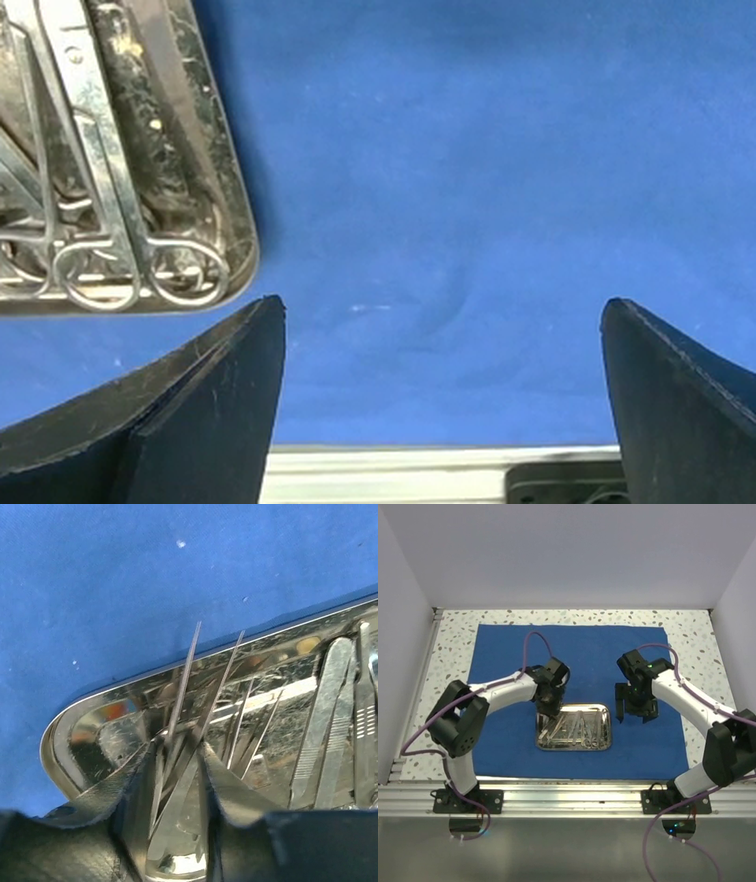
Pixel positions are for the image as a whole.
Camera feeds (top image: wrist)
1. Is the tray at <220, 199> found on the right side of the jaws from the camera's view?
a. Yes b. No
b
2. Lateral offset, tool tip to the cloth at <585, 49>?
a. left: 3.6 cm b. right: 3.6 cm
b
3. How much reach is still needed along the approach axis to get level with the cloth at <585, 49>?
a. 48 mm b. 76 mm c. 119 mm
b
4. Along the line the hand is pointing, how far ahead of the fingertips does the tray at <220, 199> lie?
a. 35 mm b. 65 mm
b
